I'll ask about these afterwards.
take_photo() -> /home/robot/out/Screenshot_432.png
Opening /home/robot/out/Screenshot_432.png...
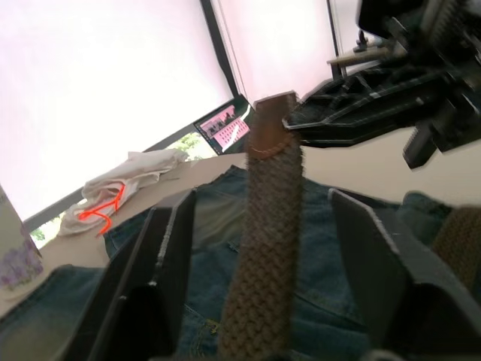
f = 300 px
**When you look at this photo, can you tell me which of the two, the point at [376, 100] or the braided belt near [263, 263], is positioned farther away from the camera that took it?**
point at [376, 100]

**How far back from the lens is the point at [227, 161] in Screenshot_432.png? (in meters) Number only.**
0.68

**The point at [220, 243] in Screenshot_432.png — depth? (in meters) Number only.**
0.37

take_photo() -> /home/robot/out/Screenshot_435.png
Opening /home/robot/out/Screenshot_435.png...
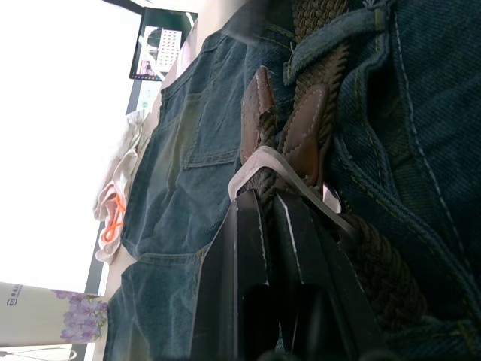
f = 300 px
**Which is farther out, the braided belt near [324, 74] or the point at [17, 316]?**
point at [17, 316]

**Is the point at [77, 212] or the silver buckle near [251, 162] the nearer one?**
silver buckle near [251, 162]

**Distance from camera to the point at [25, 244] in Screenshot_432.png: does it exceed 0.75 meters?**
no

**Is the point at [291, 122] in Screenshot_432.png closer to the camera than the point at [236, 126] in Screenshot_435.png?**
yes

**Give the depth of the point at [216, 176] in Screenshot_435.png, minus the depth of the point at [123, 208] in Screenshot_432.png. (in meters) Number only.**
-0.36

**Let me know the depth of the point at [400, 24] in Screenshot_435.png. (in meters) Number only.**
0.10

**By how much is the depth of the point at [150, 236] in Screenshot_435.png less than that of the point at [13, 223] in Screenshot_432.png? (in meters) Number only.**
0.08

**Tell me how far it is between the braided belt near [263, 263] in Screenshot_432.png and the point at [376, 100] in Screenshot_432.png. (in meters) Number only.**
0.09

